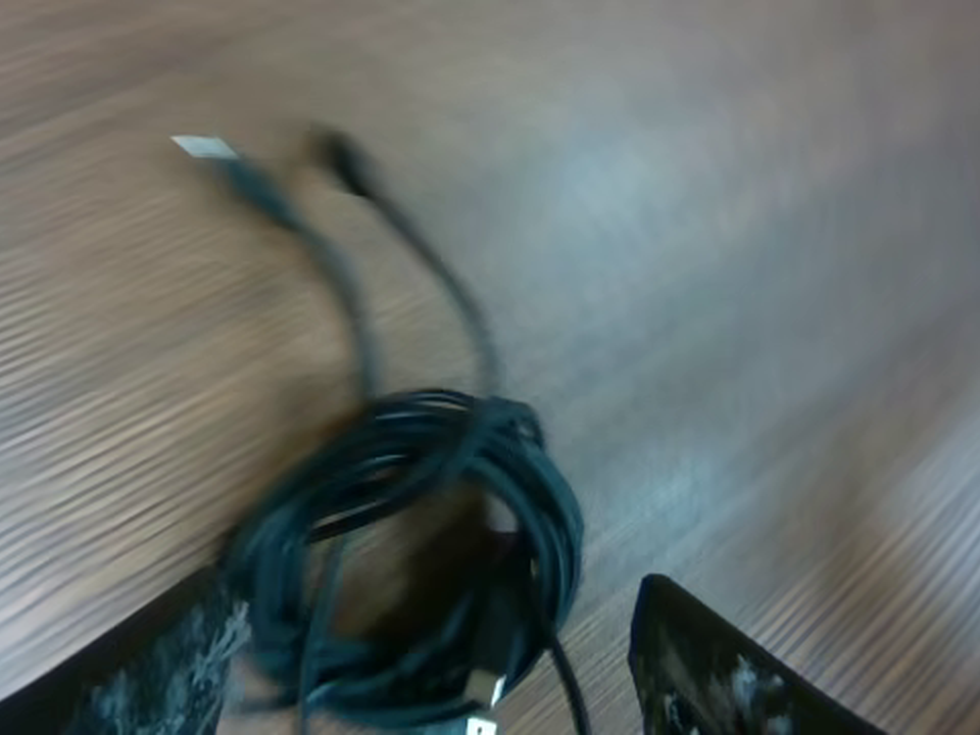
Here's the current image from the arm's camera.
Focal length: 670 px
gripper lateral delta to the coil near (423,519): left: 0.4 cm
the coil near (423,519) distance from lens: 18.3 cm
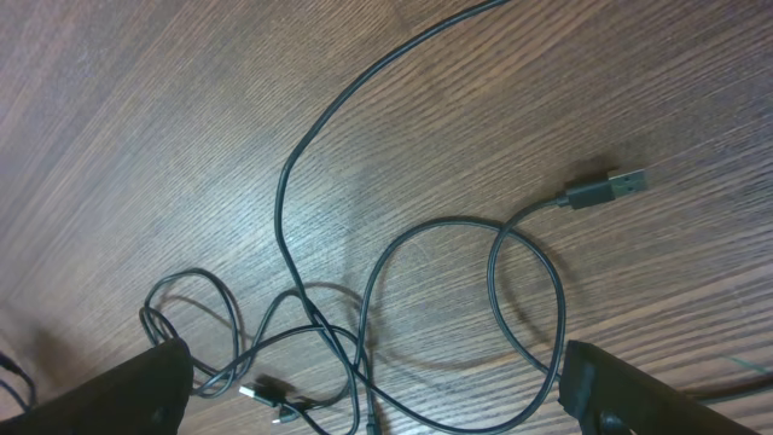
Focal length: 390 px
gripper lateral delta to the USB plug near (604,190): right: 9.4 cm
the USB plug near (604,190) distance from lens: 16.6 cm
